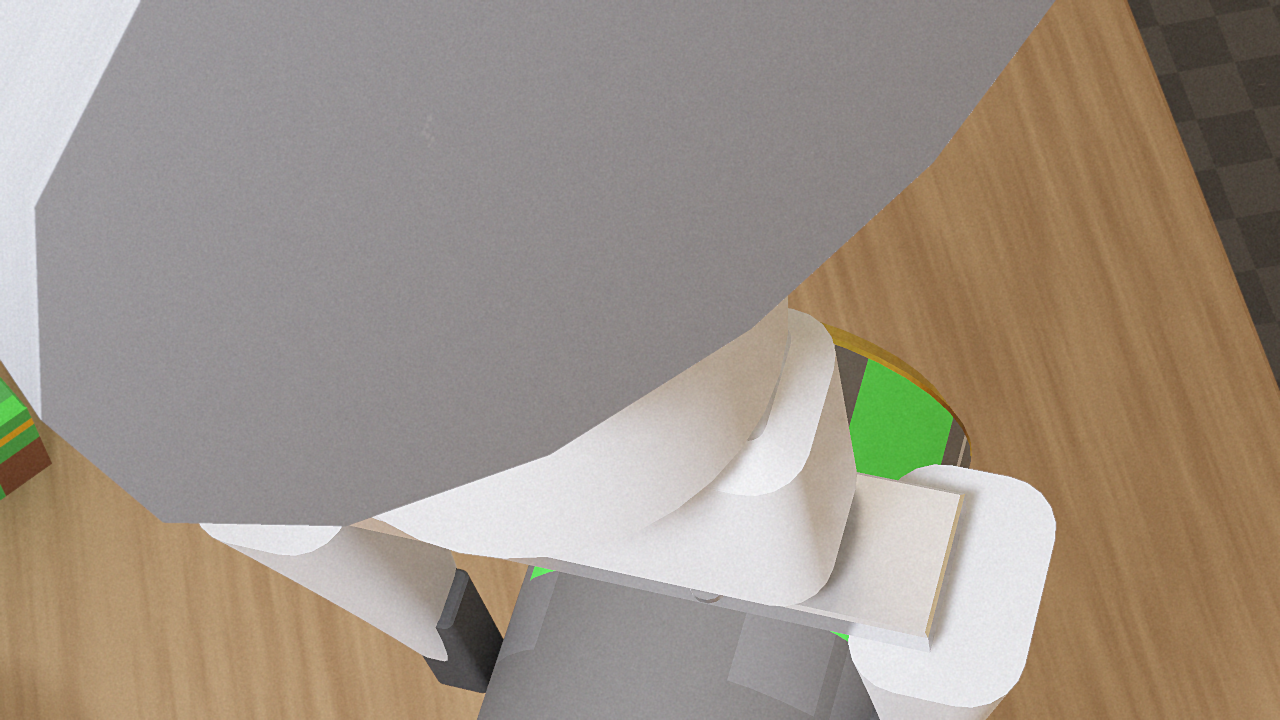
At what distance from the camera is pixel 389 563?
354mm

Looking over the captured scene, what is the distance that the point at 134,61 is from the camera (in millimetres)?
134

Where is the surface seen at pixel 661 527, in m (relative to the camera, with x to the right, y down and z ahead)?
(0.003, 0.020, 0.295)

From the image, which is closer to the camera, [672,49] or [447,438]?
[672,49]

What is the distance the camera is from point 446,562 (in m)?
0.377

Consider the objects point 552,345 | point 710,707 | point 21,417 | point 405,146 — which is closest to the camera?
point 405,146

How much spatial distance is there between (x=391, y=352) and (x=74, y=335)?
30 millimetres

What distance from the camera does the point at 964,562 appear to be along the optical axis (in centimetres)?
31.8

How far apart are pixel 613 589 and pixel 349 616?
1.224 feet

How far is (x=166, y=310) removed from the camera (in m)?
0.154

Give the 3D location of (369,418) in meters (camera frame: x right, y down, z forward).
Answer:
(-0.020, 0.004, 0.180)

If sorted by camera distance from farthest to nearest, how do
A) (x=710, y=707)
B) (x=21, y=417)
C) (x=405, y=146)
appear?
(x=21, y=417), (x=710, y=707), (x=405, y=146)

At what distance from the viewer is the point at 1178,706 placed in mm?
725

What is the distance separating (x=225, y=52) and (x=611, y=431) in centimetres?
11.6

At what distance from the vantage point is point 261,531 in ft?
1.100

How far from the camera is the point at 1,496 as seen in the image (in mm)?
757

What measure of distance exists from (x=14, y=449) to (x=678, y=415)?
0.526 meters

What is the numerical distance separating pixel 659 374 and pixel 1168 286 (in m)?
0.616

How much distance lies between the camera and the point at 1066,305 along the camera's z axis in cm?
79.3

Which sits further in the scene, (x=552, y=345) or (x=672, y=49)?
(x=552, y=345)

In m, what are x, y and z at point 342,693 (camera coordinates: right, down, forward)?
(-0.088, 0.098, 0.727)

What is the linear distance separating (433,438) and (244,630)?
0.563 m

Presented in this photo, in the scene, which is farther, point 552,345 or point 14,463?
point 14,463
